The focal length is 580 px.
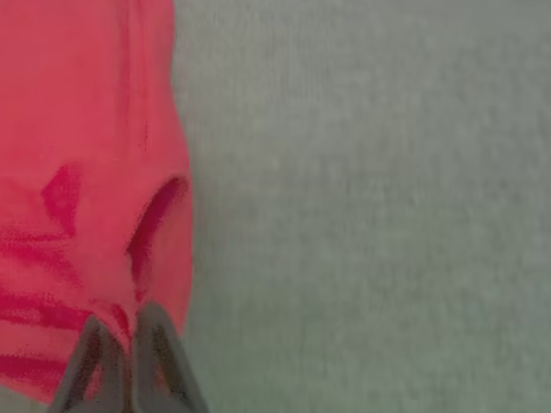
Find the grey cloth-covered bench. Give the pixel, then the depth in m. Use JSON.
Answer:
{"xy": [536, 271], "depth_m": 0.199}

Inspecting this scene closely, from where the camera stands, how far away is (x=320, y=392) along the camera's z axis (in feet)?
0.55

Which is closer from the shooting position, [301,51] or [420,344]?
[420,344]

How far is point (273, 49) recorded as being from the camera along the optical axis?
0.25 m

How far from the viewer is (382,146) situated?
22.2 centimetres

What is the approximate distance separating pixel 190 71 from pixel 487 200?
0.381ft

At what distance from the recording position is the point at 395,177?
0.21 m

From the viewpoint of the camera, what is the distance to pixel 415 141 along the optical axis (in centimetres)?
22.5

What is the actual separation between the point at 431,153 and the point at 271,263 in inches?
2.87

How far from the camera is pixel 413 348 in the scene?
17.8 centimetres

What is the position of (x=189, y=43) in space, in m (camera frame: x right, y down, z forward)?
(-0.036, -0.069, 0.245)

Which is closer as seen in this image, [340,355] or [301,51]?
[340,355]

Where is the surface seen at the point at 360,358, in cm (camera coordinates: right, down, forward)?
(2.3, 4.3, 17.3)

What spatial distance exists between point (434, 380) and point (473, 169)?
8.0 cm

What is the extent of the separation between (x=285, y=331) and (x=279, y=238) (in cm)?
3.2

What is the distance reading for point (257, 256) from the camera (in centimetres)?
18.8

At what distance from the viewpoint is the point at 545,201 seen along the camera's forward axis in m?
0.22
